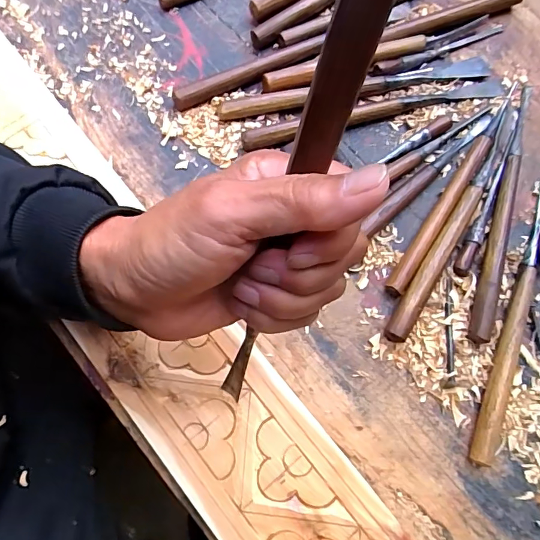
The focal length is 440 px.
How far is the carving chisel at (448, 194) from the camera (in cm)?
38.2
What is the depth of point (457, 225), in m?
0.364
